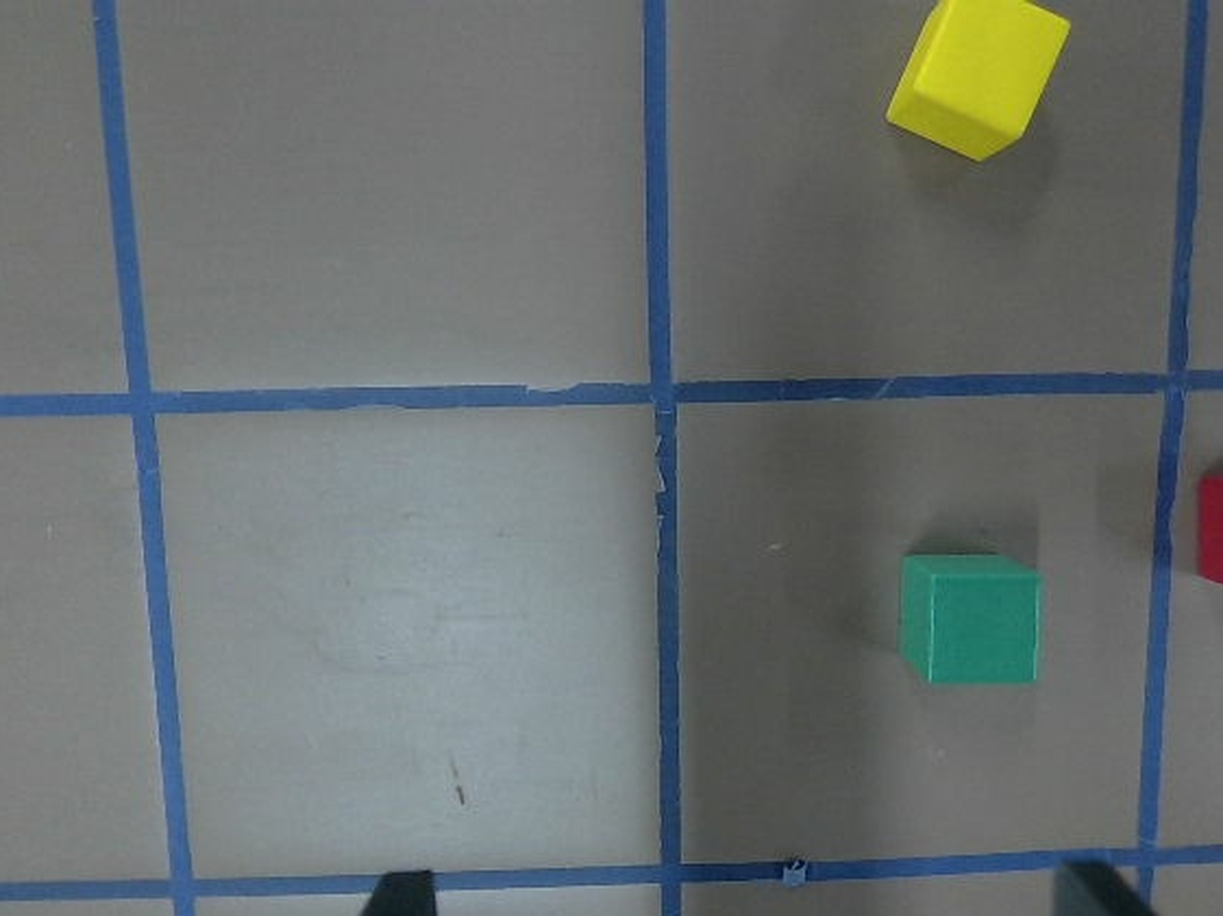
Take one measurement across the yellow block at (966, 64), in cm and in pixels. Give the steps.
Physical size ≈ 5.2 cm
Edge pixels: (918, 43), (1038, 96)
Size in pixels = √((1038 − 918)² + (96 − 43)²) = 131 px
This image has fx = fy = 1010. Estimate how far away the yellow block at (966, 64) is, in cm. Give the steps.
Depth = focal length × physical size ÷ size in pixels = 1010 × 5.2 ÷ 131 = 40.1 cm
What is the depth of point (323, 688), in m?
0.485
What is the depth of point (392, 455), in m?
0.469
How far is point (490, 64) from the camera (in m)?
0.444
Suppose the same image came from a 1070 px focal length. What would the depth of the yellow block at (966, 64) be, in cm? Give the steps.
Depth = focal length × physical size ÷ size in pixels = 1070 × 5.2 ÷ 131 = 42.5 cm
